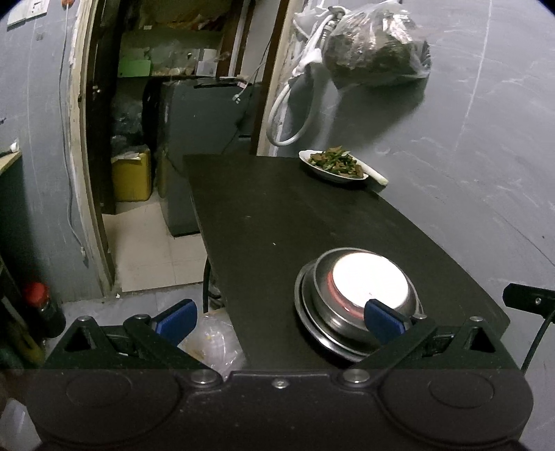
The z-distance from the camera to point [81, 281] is 93 centimetres.
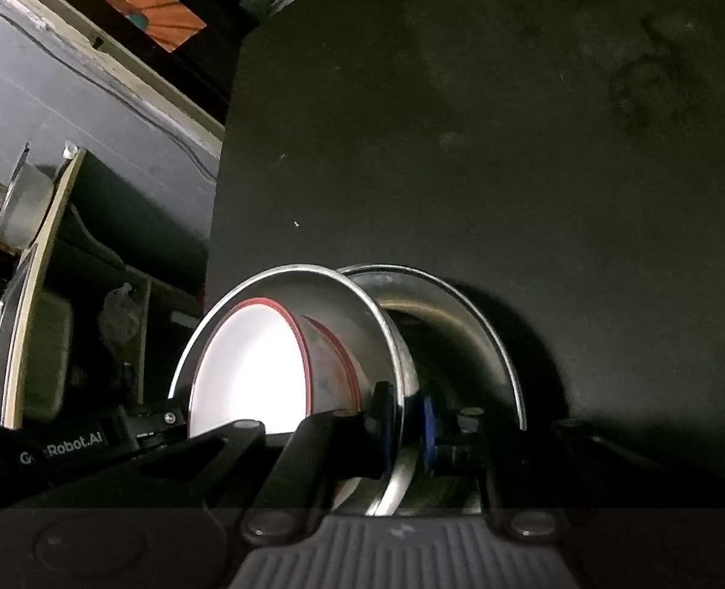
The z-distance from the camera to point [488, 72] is 27 centimetres.
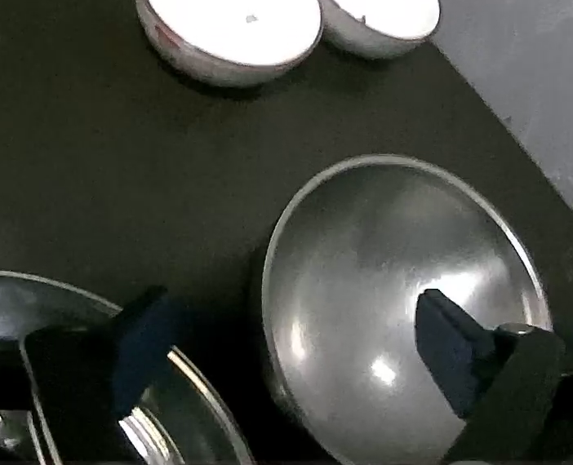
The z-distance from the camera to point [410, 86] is 34 centimetres.
